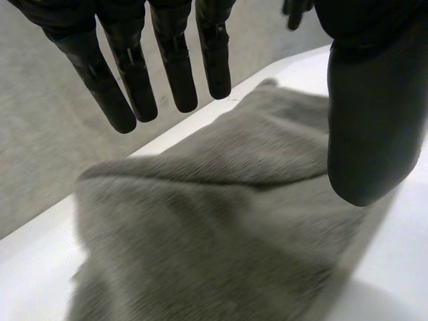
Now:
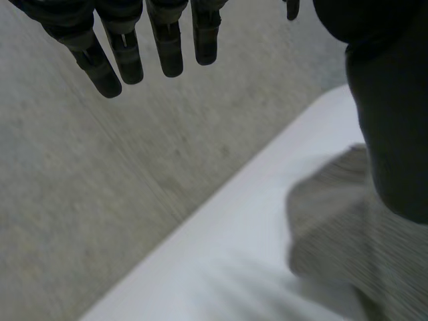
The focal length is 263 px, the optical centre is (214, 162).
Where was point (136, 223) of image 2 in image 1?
[57, 158]
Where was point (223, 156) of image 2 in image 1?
[165, 103]
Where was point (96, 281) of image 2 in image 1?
[1, 217]
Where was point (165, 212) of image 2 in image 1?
[93, 152]
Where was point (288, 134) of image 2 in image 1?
[236, 90]
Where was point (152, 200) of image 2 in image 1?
[78, 137]
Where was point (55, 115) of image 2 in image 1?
out of view
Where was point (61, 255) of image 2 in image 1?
out of view
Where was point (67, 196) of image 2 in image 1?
out of view
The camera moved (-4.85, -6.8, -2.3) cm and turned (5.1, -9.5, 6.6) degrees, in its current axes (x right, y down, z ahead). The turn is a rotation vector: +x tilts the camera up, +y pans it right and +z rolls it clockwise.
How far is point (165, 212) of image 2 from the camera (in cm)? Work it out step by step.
Same point in image 1: (93, 152)
Lens distortion: small
Without the rotation = (93, 152) rotated by (-5.1, 9.5, -6.6) degrees = (143, 186)
Shift in y = 186 - 212 = -26 px
Pixels from centre = 186 - 162 = 24 px
Depth = (focal length · move down - pixels from centre · move ahead) / shift = (263 · (-6.8) - 24 · (-2.3)) / (-26) = (-1788.4 - (-55.2)) / (-26) = -1733.2 / (-26) = 66.7 cm
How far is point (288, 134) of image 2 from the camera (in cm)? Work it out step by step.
Same point in image 1: (236, 90)
Lens distortion: small
Without the rotation = (236, 90) rotated by (-5.1, 9.5, -6.6) degrees = (273, 109)
Shift in y = 109 - 134 = -25 px
Pixels from centre = 109 - 162 = -53 px
Depth = (focal length · move down - pixels from centre · move ahead) / shift = (263 · (-6.8) - (-53) · (-2.3)) / (-25) = (-1788.4 - 121.9) / (-25) = -1910.3 / (-25) = 76.4 cm
